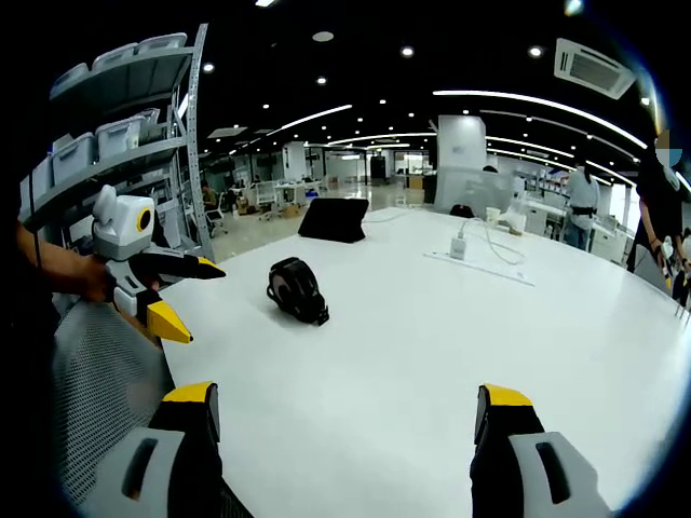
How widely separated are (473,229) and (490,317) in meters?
0.601

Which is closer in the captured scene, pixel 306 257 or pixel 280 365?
pixel 280 365

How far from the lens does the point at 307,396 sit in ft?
0.705

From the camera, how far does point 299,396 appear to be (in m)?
0.215

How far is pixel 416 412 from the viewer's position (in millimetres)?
189

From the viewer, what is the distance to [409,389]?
217 mm

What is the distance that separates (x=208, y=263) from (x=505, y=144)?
7.126 meters

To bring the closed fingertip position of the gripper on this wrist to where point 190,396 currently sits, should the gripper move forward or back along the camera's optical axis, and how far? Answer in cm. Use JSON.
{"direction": "back", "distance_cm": 4.8}

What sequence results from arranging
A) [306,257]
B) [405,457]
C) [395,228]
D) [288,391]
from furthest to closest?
[395,228]
[306,257]
[288,391]
[405,457]

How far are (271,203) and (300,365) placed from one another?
5.426 m

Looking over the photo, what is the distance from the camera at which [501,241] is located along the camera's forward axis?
2.184ft

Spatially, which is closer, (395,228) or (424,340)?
(424,340)

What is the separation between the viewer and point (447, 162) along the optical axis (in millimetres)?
4964

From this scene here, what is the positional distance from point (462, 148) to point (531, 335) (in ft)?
19.933

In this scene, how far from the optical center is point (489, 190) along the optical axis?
984 millimetres

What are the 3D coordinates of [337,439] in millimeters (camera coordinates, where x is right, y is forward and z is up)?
(-10, 169, -149)

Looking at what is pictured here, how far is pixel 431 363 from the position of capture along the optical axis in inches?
9.73

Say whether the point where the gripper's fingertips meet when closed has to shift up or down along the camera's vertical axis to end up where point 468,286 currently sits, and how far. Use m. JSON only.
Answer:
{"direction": "up", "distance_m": 0.041}

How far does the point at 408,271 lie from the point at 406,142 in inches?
232.98

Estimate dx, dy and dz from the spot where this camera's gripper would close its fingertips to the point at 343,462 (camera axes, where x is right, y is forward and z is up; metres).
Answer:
(-0.008, 0.022, -0.097)

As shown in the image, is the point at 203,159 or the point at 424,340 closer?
the point at 424,340

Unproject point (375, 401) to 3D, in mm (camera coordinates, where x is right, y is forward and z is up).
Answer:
(27, 207, -128)

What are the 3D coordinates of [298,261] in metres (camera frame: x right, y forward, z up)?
(-0.073, 0.328, 0.021)

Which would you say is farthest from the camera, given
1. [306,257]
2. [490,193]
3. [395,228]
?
[490,193]

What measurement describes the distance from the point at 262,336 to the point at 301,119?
5919 mm

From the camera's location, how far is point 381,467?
14.0cm

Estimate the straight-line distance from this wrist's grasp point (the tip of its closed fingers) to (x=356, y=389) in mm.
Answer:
114
